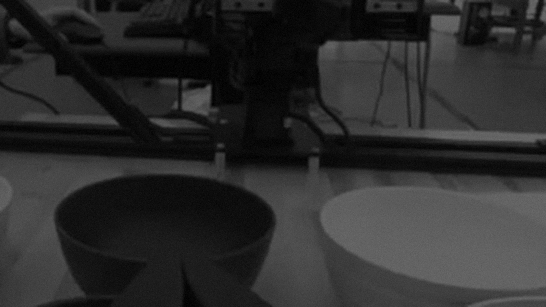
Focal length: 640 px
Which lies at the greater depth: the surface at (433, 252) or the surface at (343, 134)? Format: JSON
{"answer": "surface at (343, 134)"}
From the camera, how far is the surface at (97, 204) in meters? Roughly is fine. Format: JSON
{"answer_m": 0.45}
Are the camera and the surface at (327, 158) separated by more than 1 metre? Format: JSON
{"answer": false}
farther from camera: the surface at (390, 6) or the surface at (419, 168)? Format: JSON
{"answer": "surface at (419, 168)"}
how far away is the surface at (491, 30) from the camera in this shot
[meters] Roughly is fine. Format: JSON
{"answer_m": 5.53}
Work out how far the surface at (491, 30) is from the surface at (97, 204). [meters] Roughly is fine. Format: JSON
{"answer_m": 5.47}
